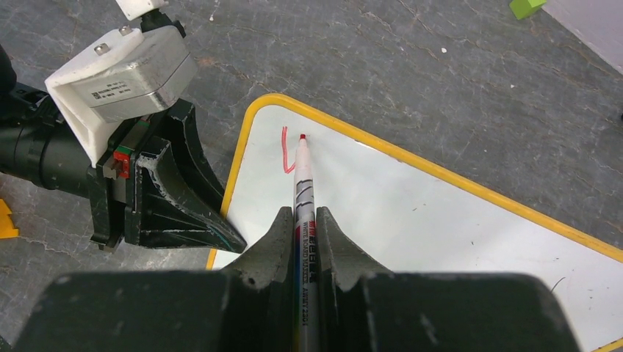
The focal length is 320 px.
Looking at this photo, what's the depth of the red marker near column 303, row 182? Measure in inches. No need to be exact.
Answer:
6
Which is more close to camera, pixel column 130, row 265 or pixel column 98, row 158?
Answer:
pixel column 98, row 158
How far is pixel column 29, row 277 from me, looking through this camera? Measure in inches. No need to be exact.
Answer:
12
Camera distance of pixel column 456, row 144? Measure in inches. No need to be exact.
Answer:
15
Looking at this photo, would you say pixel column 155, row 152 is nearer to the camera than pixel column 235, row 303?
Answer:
No.
